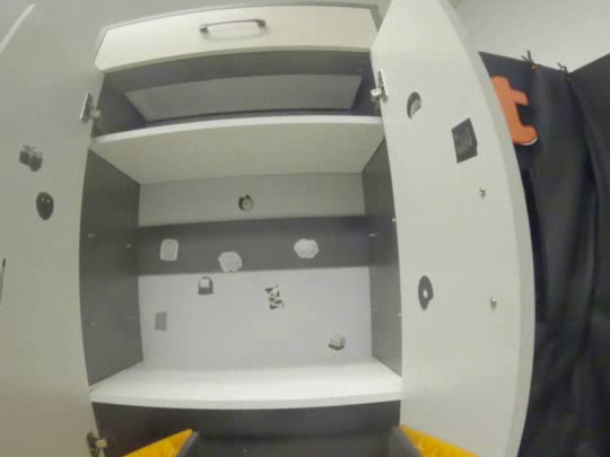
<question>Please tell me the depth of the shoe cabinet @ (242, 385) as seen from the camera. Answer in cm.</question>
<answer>51.1 cm.</answer>
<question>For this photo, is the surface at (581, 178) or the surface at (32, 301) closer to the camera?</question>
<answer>The surface at (32, 301).</answer>
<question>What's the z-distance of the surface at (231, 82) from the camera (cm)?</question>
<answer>65.8 cm.</answer>
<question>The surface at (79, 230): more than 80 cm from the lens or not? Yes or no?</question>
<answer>No.</answer>
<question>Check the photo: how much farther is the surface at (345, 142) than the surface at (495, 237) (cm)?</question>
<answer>37.0 cm.</answer>
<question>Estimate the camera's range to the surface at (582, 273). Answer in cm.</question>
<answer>87.6 cm.</answer>
